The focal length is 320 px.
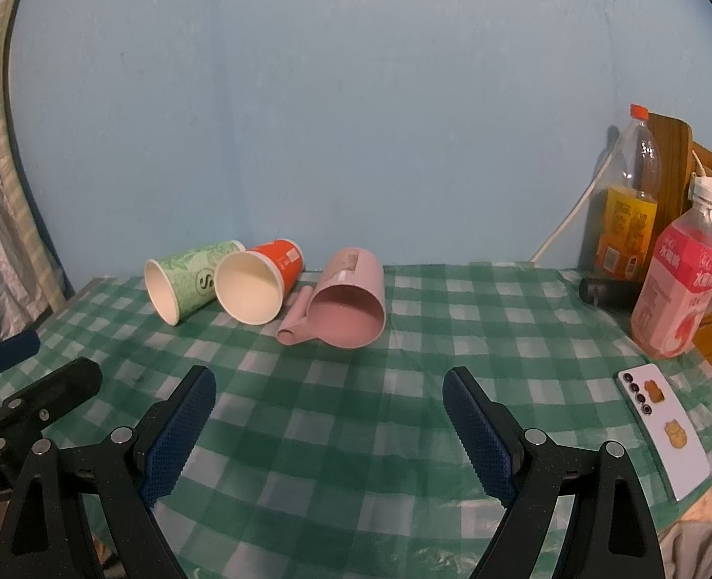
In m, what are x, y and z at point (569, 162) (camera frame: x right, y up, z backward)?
(0.304, 0.175, -0.344)

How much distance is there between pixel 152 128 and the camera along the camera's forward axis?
34.9cm

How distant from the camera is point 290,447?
0.213m

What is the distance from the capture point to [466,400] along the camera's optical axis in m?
0.095

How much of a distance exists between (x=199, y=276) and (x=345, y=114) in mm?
266

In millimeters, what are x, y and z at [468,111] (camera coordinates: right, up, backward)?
(144, 219, -330)

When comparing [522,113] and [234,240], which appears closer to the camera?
[522,113]

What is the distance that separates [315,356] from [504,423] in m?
0.241

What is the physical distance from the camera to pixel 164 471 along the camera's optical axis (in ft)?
0.204

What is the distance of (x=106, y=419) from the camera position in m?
0.213

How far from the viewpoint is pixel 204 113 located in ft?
1.120

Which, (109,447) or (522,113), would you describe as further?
(522,113)

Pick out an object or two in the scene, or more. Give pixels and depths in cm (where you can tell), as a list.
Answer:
- white phone [663, 427]
- red paper cup [261, 282]: 38.1 cm
- handle [295, 316]: 32.9 cm
- orange drink bottle [627, 200]
- dark cylinder [605, 292]
- green paper cup [184, 284]: 32.7 cm

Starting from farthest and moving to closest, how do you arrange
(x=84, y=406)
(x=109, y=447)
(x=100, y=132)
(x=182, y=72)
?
(x=100, y=132) > (x=182, y=72) > (x=84, y=406) > (x=109, y=447)

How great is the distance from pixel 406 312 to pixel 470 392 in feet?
0.860

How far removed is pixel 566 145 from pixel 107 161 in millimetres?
701

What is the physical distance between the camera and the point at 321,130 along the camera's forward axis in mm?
356

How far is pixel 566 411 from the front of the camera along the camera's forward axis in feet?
0.710
